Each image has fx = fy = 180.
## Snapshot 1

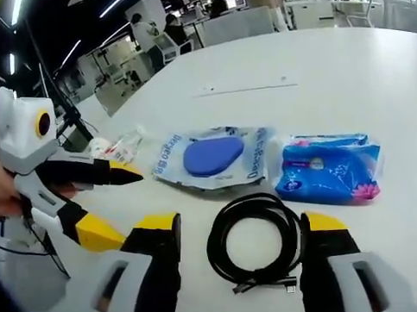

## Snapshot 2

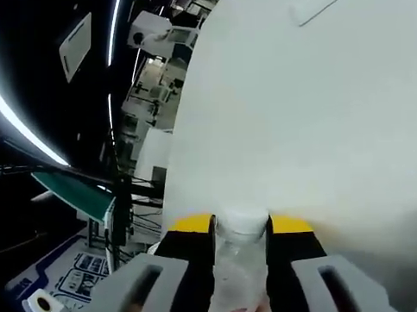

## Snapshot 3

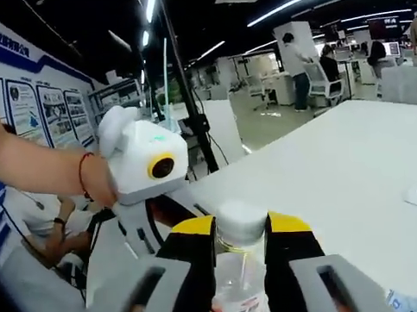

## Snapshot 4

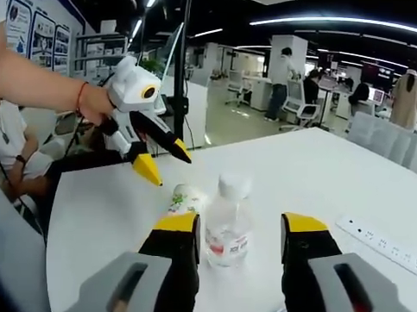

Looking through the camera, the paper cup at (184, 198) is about 31.4 centimetres away.
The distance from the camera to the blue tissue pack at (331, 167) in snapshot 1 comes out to 18.9 centimetres.
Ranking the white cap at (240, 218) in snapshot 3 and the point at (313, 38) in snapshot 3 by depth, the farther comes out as the point at (313, 38) in snapshot 3.
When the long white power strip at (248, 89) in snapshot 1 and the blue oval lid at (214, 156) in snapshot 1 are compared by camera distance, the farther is the long white power strip.
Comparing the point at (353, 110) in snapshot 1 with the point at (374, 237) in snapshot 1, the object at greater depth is the point at (353, 110) in snapshot 1.
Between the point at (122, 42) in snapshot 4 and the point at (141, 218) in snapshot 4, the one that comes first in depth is the point at (141, 218) in snapshot 4.
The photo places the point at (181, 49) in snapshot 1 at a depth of 258.7 centimetres.
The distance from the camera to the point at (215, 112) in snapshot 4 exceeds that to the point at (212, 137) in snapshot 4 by 123.4 centimetres.
